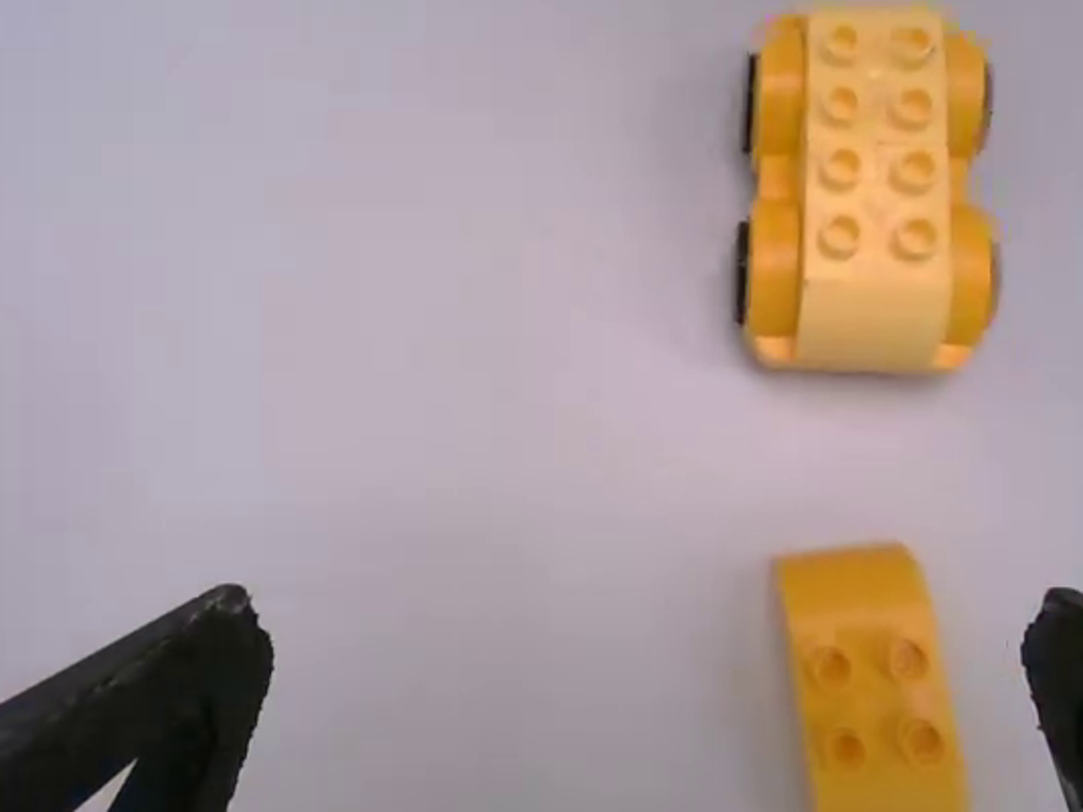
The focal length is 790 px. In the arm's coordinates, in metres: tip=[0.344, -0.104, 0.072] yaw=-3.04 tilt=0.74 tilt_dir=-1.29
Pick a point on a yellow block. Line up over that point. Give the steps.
Yellow block: pixel (883, 748)
Going straight down, the gripper lands at: (711, 597)
Error right in the picture ≈ 0.037 m
Error up in the picture ≈ -0.030 m
Picture right, in the arm's axes = (cos(yaw), sin(yaw)) = (cos(-3.04), sin(-3.04)) = (-0.995, -0.101)
Picture up, in the arm's axes = (-sin(yaw), cos(yaw)) = (0.101, -0.995)
Move = error right · picture right + error up · picture up = 0.037 · (-0.995, -0.101) + (-0.030) · (0.101, -0.995) = (-0.040, 0.026) m
New position = tip + move = (0.344, -0.104) + (-0.040, 0.026) = (0.304, -0.078) m
Length of the move = √((-0.040)² + 0.026²) = 0.048 m
Lined up before moving (within 0.02 m)? 0.048 ≥ 0.02, so no
